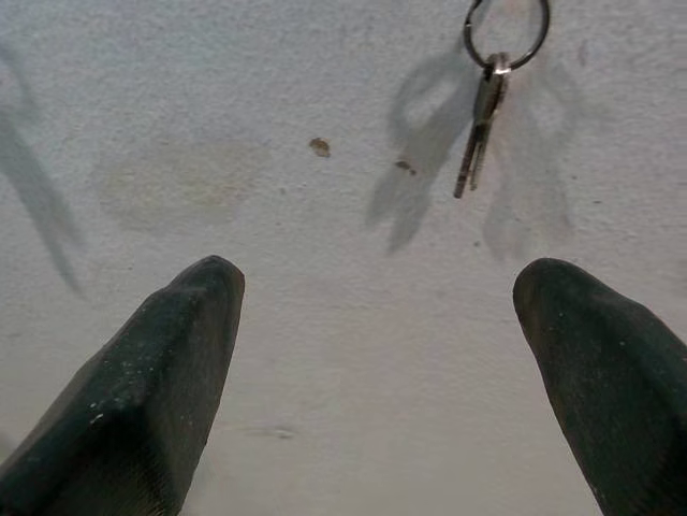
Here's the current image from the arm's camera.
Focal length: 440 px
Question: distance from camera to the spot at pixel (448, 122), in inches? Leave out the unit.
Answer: 6.0

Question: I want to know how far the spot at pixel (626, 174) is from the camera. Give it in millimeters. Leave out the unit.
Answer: 156

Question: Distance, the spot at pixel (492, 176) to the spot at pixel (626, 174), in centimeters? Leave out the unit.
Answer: 4.7

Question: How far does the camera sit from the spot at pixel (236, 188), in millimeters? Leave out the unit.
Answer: 176

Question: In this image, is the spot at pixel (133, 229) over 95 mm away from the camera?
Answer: Yes

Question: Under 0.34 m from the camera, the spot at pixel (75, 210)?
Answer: Yes

